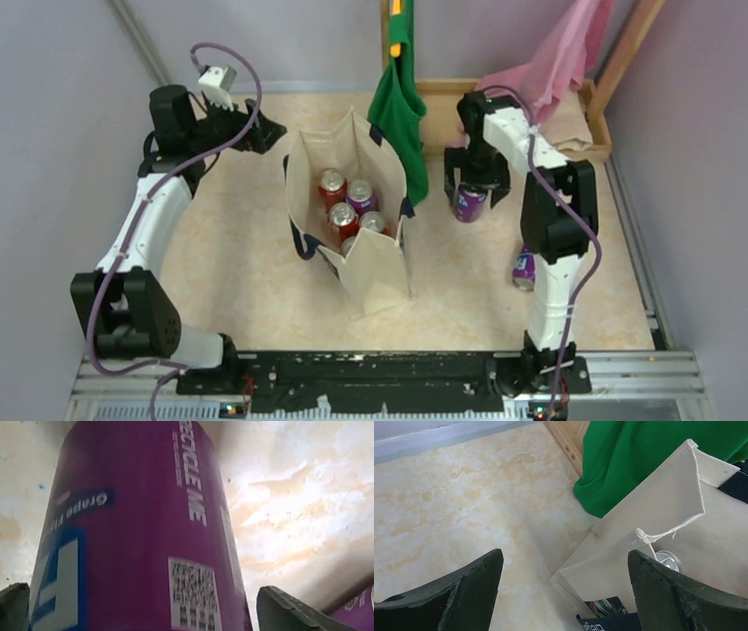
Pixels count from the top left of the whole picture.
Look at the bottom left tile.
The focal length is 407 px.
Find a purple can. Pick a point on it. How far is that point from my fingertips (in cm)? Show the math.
Where the fingertips would meet: pixel (144, 587), depth: about 14.9 cm
Purple can: pixel (134, 622), depth: about 9.2 cm
Forward = object depth - fingertip depth = 9.2 - 14.9 = -5.7 cm
Right of the fingertips: about -0.1 cm
Down from the fingertips: about 0.0 cm
Straight-line distance = sqrt(forward^2 + right^2 + down^2) = sqrt((-5.7)^2 + (-0.1)^2 + 0.0^2) = 5.7 cm
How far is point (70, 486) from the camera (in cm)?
12.8
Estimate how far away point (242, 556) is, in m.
0.225
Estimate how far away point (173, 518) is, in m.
0.114
